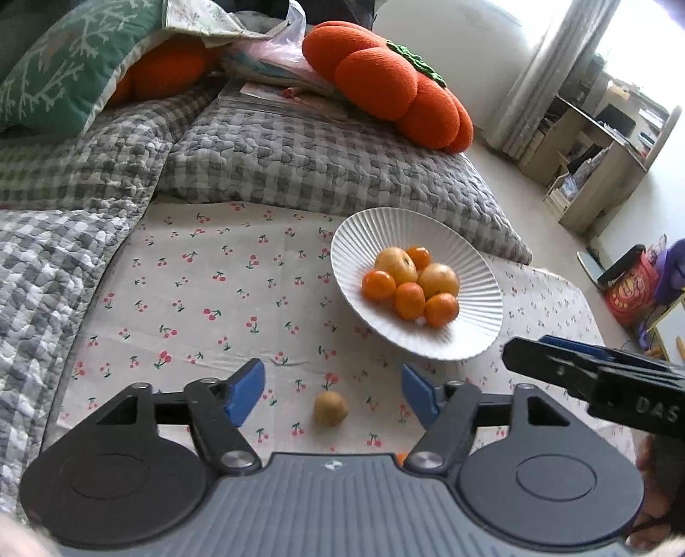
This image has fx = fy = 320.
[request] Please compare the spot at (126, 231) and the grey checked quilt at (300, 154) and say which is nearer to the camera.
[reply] spot at (126, 231)
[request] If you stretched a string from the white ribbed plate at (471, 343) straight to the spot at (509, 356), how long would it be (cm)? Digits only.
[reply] 15.4
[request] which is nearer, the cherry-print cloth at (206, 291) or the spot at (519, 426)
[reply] spot at (519, 426)
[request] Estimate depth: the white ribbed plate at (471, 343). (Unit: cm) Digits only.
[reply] 30.5
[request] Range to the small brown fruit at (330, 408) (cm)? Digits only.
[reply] 24.8
